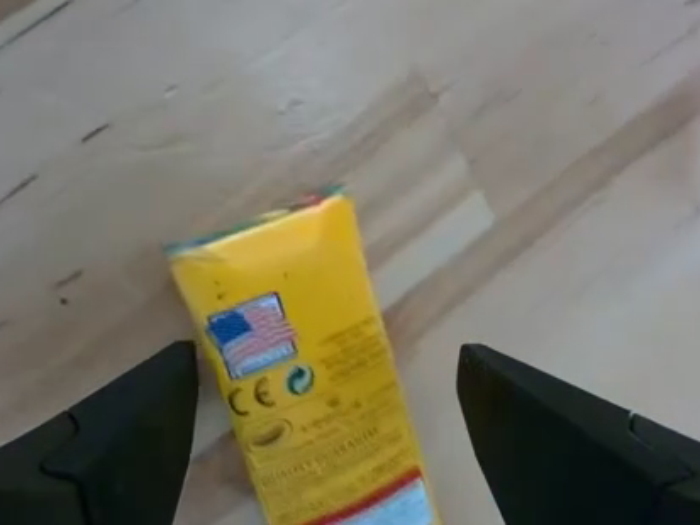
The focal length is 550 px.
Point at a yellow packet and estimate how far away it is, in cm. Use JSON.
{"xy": [312, 415], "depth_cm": 10.6}
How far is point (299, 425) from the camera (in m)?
0.105
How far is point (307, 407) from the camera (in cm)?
10.5
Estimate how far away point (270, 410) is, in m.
0.102
